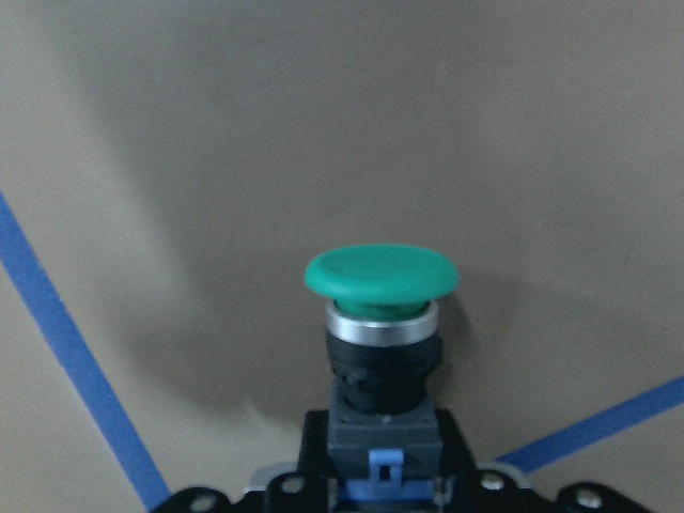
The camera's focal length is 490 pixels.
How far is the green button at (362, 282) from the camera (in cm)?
12.7
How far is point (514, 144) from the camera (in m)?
0.152
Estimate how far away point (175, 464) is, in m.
0.163
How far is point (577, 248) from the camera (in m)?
0.159
